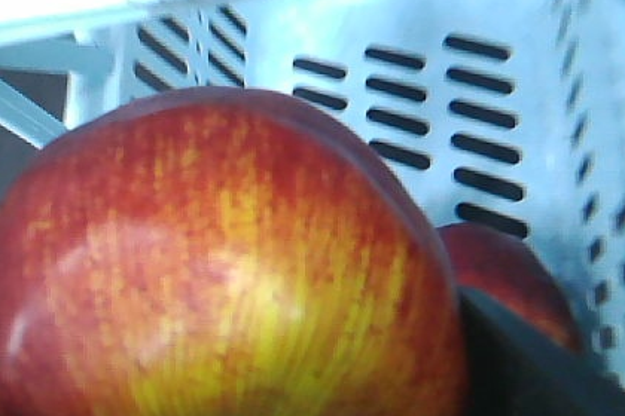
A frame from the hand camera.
closest to fingertips? the lighter red apple @ column 207, row 274 / the basket handle @ column 6, row 21
the lighter red apple

